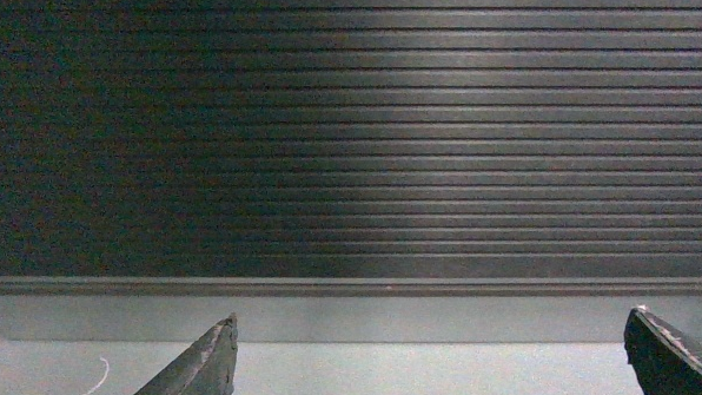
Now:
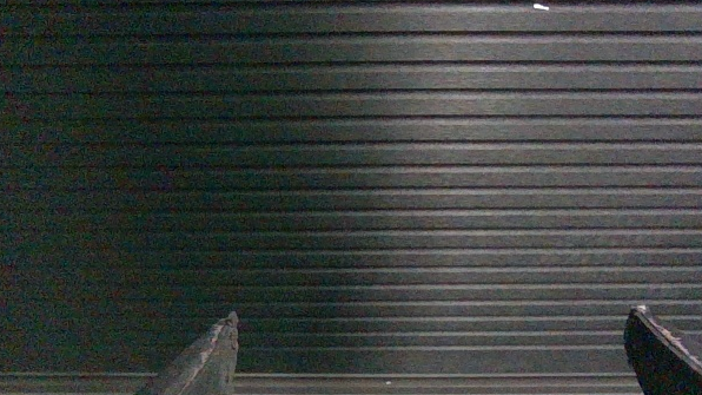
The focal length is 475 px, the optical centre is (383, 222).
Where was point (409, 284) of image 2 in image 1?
[408, 198]
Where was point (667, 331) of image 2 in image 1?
on the gripper
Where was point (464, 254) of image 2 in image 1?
[448, 173]
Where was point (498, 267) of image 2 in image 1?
[473, 184]
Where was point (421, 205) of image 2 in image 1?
[416, 135]
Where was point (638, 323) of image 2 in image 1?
on the gripper
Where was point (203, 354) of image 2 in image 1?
on the gripper
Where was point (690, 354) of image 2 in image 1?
on the gripper
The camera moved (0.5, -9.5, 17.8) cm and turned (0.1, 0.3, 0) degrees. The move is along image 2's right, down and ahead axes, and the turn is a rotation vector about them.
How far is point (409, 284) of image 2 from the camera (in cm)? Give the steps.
Same point in image 1: (408, 198)
Lens distortion: small
With the camera's turn undone = (408, 198) rotated by (-0.1, -0.3, 0) degrees = (406, 199)
Parallax in y = 199 - 284 = -85 px
Pixels from centre = 199 - 222 = -23 px
Depth = (focal length · move down - pixels from centre · move ahead) / parallax = (475 · (-9.5) - (-23) · 17.8) / (-85) = (-4512.5 - (-409.4)) / (-85) = -4103.1 / (-85) = 48.3 cm
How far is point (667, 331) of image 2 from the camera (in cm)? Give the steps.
Same point in image 1: it moves with the camera, so can't triangulate
Estimated depth ≈ 8.7 cm
